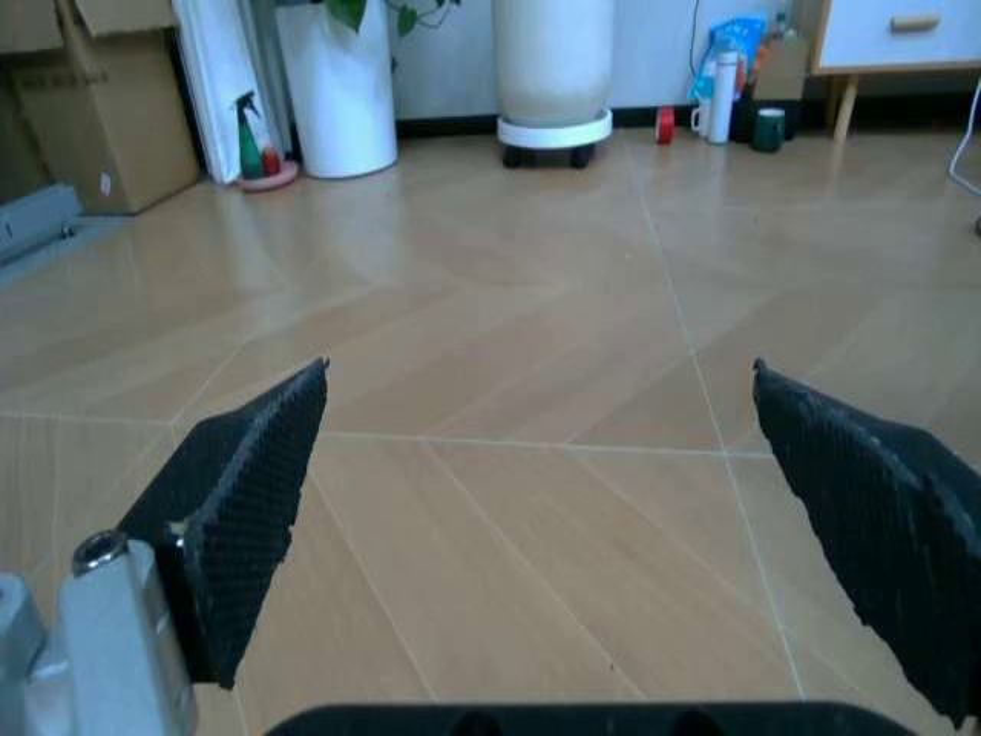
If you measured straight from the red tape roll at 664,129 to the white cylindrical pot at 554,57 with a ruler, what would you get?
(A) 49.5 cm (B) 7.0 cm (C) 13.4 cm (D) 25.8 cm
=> A
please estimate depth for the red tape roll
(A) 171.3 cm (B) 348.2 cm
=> A
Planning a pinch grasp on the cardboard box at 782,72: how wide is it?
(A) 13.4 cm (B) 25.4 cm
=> A
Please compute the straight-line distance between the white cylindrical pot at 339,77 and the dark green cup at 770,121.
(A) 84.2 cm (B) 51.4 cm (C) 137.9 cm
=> C
